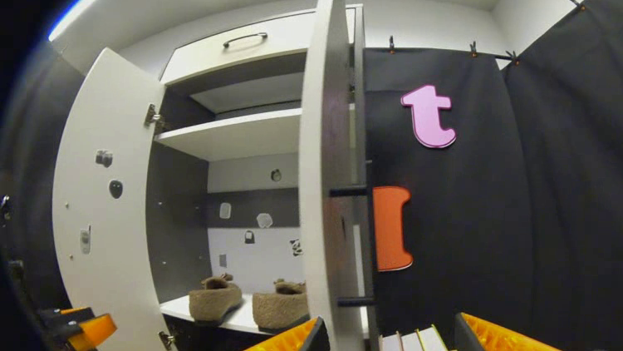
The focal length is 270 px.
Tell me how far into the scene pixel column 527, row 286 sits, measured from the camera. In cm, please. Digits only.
59.8
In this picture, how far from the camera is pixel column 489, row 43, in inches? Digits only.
49.1
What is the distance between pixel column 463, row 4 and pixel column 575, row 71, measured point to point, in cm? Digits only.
153.4
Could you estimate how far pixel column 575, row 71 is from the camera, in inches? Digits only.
17.5
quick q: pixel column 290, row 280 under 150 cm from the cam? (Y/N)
Y
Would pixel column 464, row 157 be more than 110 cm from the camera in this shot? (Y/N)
N
